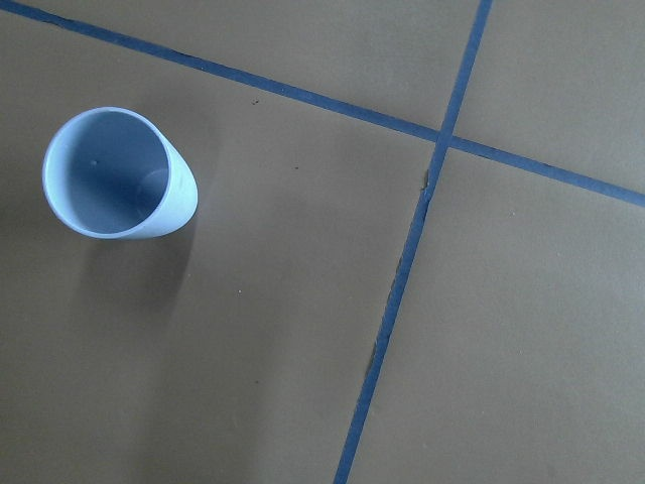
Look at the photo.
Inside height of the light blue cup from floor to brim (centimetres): 10.2
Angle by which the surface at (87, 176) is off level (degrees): 87
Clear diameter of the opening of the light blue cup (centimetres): 7.4
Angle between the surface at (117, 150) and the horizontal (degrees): 84
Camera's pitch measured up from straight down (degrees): 3
